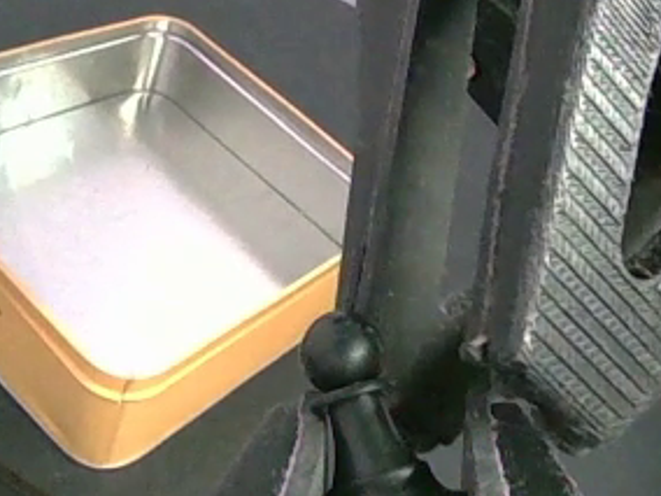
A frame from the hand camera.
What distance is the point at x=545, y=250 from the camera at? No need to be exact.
About 0.08 m
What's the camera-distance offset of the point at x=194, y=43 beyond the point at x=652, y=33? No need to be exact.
About 0.41 m
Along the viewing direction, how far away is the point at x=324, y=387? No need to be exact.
About 0.09 m
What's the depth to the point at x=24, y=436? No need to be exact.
About 0.36 m
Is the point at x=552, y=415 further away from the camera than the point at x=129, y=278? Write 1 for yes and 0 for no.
0
